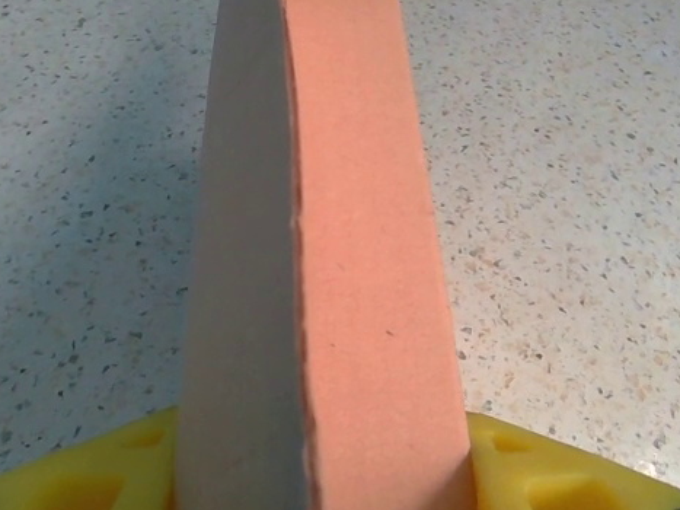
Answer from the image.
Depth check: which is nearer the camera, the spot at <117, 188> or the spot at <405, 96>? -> spot at <405, 96>
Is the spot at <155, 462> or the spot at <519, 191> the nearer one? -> spot at <155, 462>
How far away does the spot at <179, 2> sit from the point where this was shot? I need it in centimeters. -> 28.7
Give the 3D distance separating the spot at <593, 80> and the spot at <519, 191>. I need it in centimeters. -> 8.9
